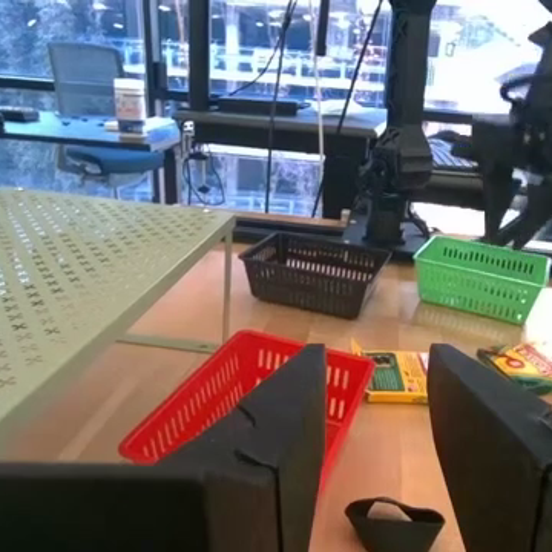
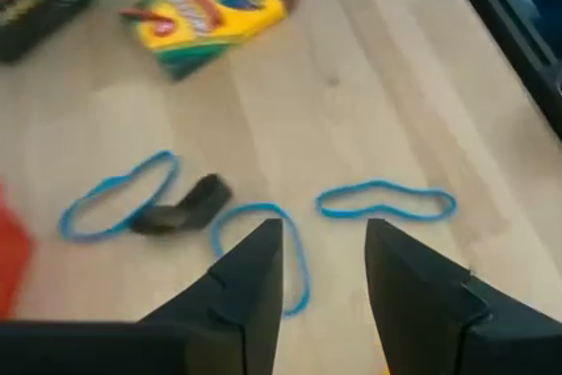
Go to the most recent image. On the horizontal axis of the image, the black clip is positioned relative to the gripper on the left.
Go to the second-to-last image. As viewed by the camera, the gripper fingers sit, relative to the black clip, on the left.
